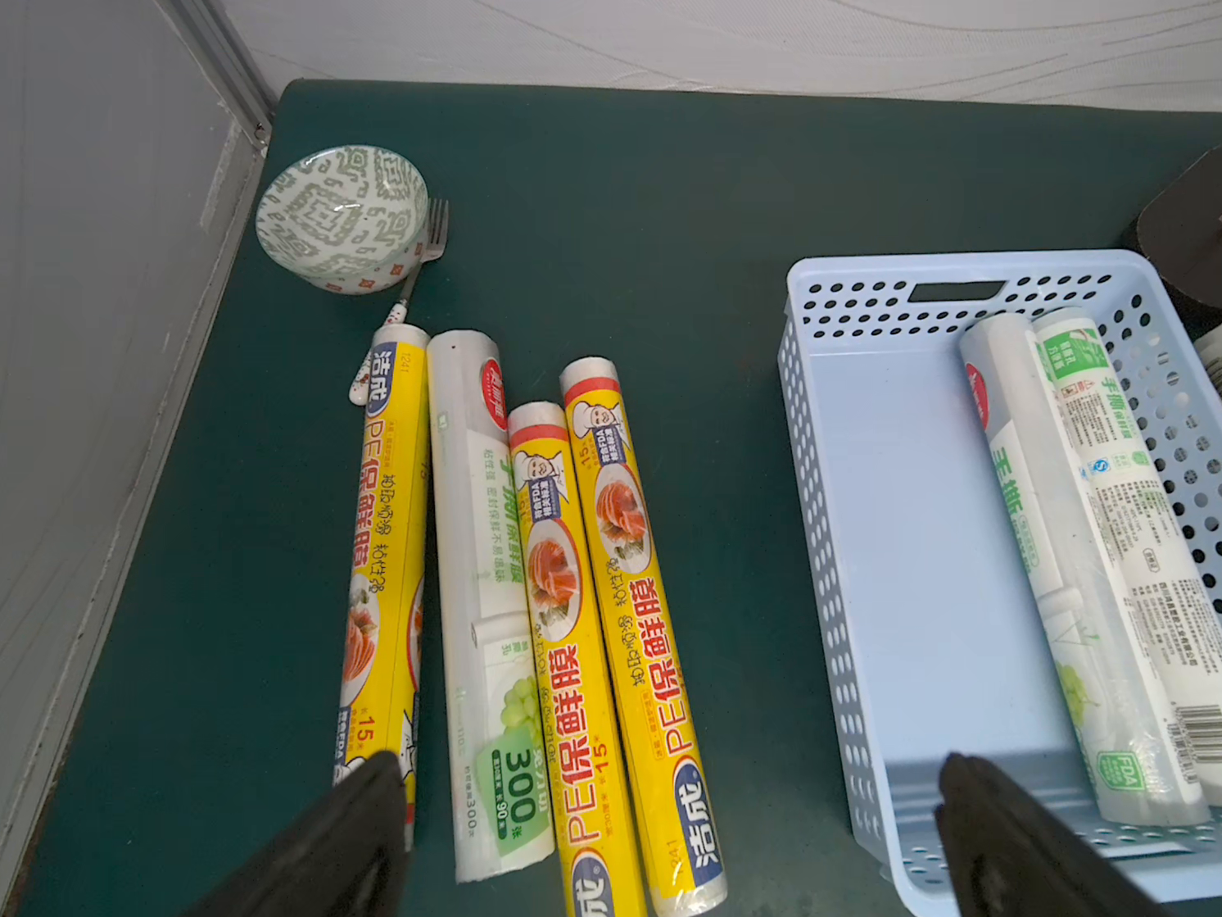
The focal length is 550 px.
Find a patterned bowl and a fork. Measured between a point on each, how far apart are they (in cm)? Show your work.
Patterned bowl: at (341, 213), depth ≈ 44.9 cm
Fork: at (396, 312), depth ≈ 42.0 cm
Offset across the image ≈ 10.3 cm
Depth offset = 44.9 − 42.0 = 2.9 cm
Distance = √(offset across the image² + depth offset²) = √(10.3² + 2.9²) = 10.7 cm
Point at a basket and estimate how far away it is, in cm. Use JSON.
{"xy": [937, 653], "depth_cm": 34.5}
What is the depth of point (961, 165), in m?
0.51
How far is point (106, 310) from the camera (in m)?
0.40
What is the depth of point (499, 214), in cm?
46.9
